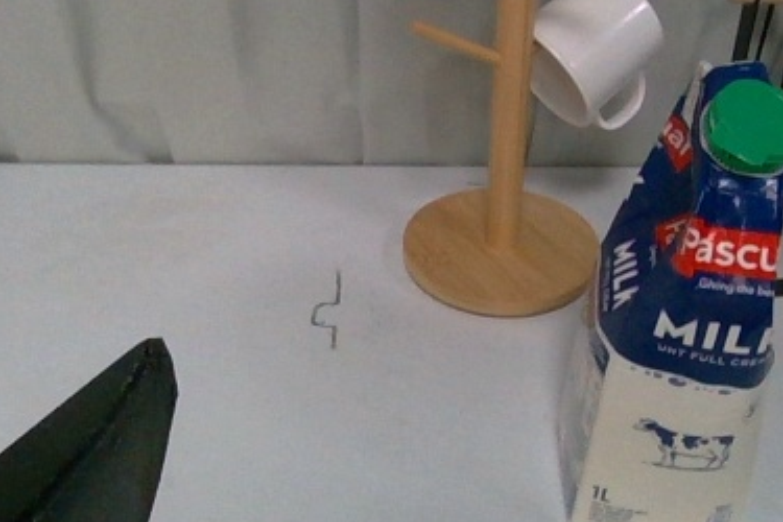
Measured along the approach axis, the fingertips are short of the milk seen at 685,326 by 152 mm.
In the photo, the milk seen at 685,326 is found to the right of the gripper.
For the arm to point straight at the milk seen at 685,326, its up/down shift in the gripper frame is 126 mm down.
